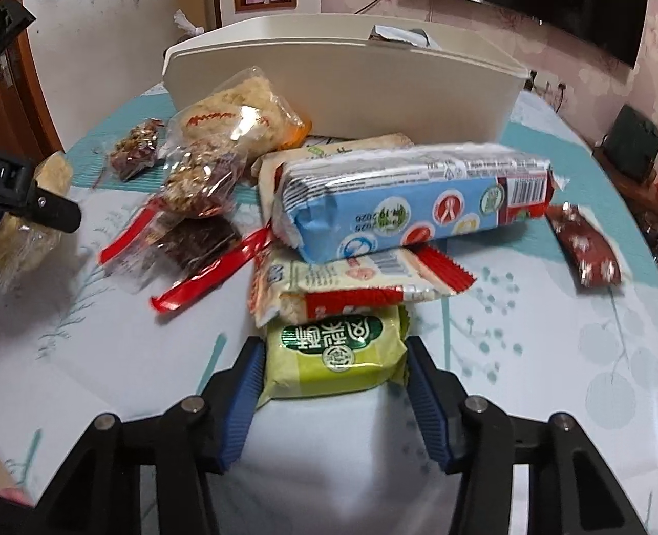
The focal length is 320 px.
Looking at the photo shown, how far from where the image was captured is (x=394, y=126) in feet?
0.708

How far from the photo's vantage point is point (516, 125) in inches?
11.39

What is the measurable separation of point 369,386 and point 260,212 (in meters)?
0.117

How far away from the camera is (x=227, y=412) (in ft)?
0.240

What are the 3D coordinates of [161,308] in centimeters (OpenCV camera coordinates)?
(-7.7, 1.9, 12.9)

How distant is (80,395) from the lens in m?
0.113

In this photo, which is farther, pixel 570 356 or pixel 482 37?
pixel 482 37

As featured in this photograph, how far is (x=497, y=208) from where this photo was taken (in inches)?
5.17

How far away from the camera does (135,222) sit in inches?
6.55

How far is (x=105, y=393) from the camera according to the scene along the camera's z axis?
11.6cm

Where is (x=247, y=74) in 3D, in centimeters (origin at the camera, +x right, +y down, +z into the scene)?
(-5.8, -13.4, 18.3)

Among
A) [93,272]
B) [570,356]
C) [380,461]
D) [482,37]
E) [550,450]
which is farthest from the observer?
[482,37]

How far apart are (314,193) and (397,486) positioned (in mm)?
110

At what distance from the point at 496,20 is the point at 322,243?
1.386 metres

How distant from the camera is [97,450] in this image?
0.163ft

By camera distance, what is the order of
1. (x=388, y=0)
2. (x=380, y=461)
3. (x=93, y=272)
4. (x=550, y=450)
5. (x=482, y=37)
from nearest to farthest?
(x=550, y=450), (x=380, y=461), (x=93, y=272), (x=482, y=37), (x=388, y=0)

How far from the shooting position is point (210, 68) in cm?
20.0

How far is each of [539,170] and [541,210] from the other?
2.3 centimetres

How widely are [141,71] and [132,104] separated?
2016 mm

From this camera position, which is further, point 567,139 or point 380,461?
point 567,139

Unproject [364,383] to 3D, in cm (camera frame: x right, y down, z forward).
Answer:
(1.3, 4.3, 11.1)

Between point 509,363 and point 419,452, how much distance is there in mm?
59

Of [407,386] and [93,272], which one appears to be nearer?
[407,386]
